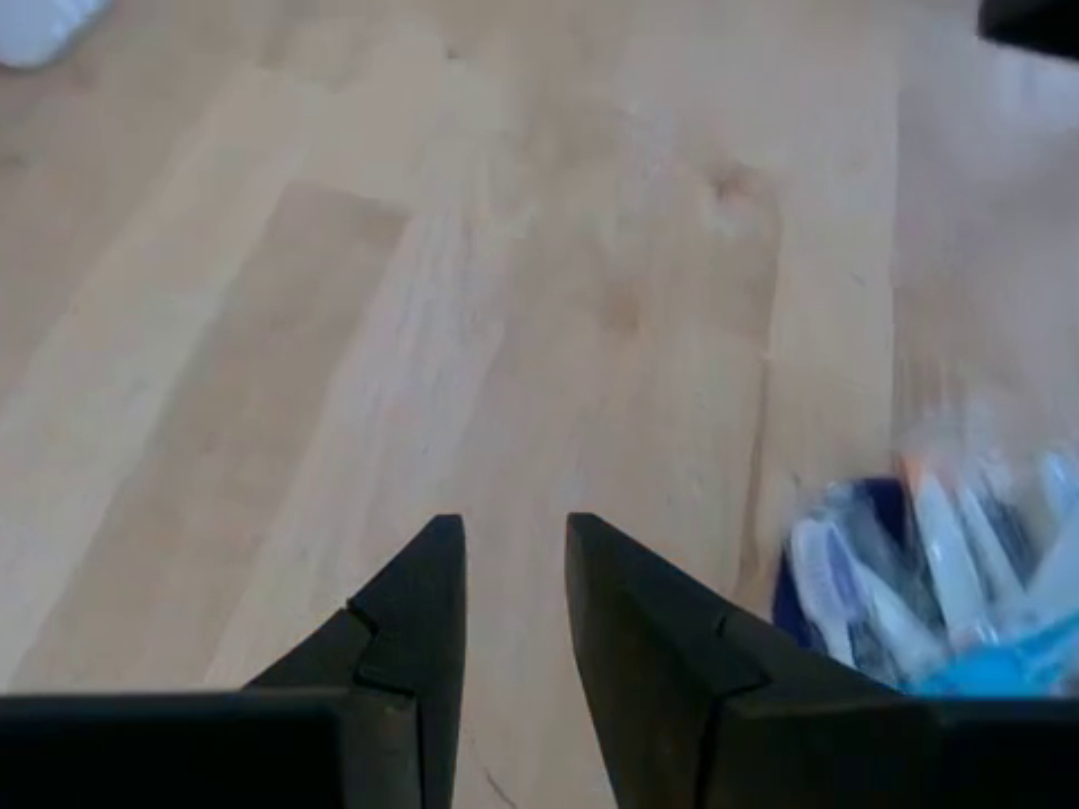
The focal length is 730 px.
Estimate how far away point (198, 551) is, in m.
0.211
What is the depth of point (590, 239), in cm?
27.9
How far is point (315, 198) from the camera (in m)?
0.274
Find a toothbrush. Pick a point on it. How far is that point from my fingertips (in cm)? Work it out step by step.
Where the fingertips would meet: at (511, 539), depth ≈ 11.0 cm
Toothbrush: at (826, 580), depth ≈ 21.4 cm
Forward = object depth - fingertip depth = 21.4 - 11.0 = 10.4 cm
Right of the fingertips ≈ 10.3 cm
Down from the fingertips ≈ 3.1 cm
Total distance = √(forward² + right² + down²) = √(10.4² + 10.3² + 3.1²) = 15.0 cm
